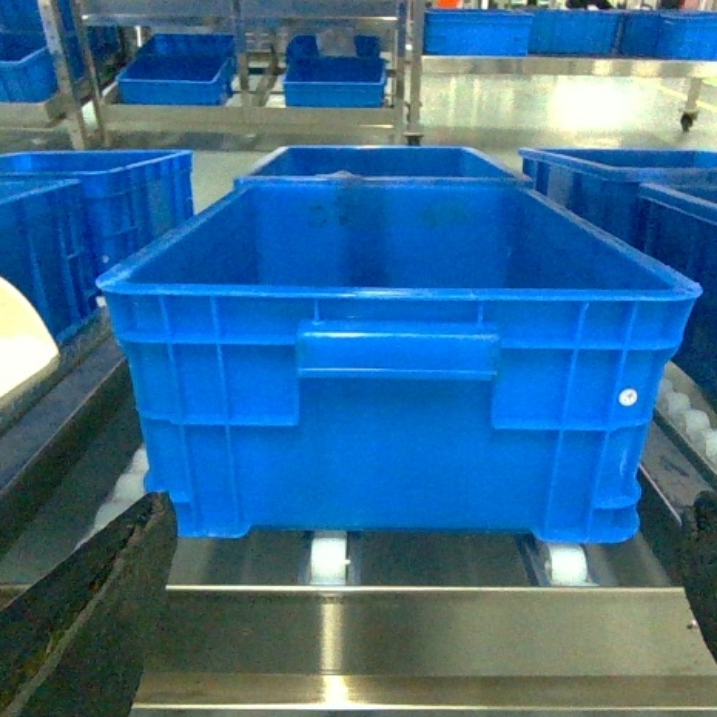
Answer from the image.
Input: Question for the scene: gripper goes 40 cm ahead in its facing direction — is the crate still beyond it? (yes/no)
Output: No
